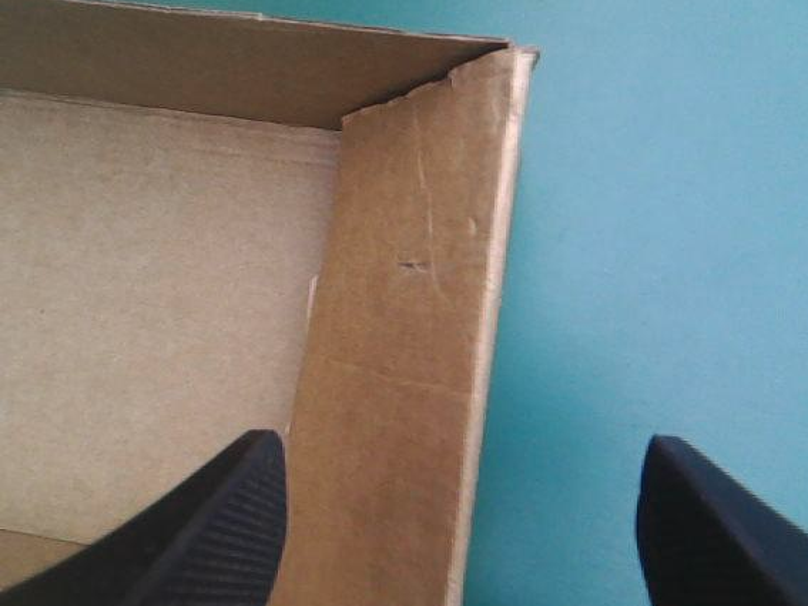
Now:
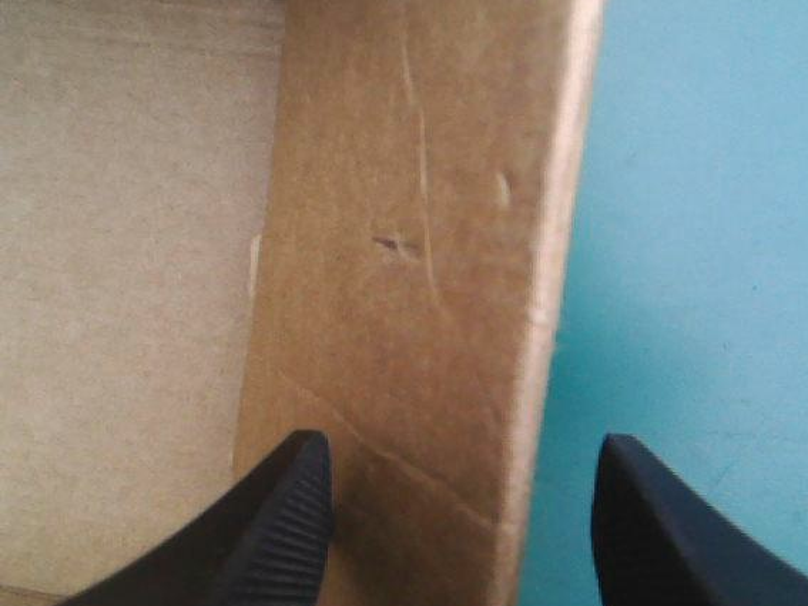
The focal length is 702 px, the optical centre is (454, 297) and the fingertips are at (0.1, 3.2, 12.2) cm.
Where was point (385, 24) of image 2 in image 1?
[408, 147]
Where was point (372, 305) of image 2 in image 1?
[398, 301]
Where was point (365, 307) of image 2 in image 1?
[393, 303]
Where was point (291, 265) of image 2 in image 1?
[341, 290]
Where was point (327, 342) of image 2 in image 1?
[367, 331]
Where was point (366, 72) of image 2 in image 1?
[396, 172]
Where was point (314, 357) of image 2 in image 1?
[357, 342]
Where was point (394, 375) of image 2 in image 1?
[411, 337]
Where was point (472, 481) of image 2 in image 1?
[456, 377]
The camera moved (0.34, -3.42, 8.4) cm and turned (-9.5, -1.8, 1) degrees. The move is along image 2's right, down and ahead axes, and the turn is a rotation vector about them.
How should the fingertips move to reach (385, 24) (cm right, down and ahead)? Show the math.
Same point in image 1: (408, 147)
Lens distortion: small
With the camera's turn undone = (408, 147) rotated by (9.5, 1.8, -1) degrees = (425, 21)
Parallax in x = 425 − 385 = 40 px
Pixels from centre = 425 − 454 = -29 px
Depth = (focal length × move right − pixels from centre × move ahead) / parallax = (702 × 0.34 − (-29) × 8.4) / 40 = (238.68 − (-243.6)) / 40 = 482.28 / 40 = 12.1 cm
Right of the camera = (x − centre x) × depth / focal length = (385 − 454) × 12.1 / 702 = -1.2 cm
Down from the camera = (y − centre y) × depth / focal length = (24 − 297) × 12.1 / 702 = -4.7 cm
From the fingertips = (right, down, depth) − fingertips = (-1.2, -4.7, 12.1) − (0.1, 3.2, 12.2) = (-1.3, -7.9, -0.1) cm
Between the fingers? no
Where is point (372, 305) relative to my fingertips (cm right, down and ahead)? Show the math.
Same point in image 1: (398, 301)
Lens distortion: small
With the camera's turn undone = (398, 301) rotated by (9.5, 1.8, -1) degrees = (419, 185)
Parallax in y = 185 − 305 = -120 px
Pixels from centre = 185 − 297 = -112 px
Depth = (focal length × move down − pixels from centre × move ahead) / parallax = (702 × (-3.42) − (-112) × 8.4) / (-120) = (-2400.84 − (-940.8)) / (-120) = -1460.04 / (-120) = 12.2 cm
Right of the camera = (x − centre x) × depth / focal length = (372 − 454) × 12.2 / 702 = -1.4 cm
Down from the camera = (y − centre y) × depth / focal length = (305 − 297) × 12.2 / 702 = 0.1 cm
From the fingertips = (right, down, depth) − fingertips = (-1.4, 0.1, 12.2) − (0.1, 3.2, 12.2) = (-1.5, -3.1, 0.0) cm
Between the fingers? no
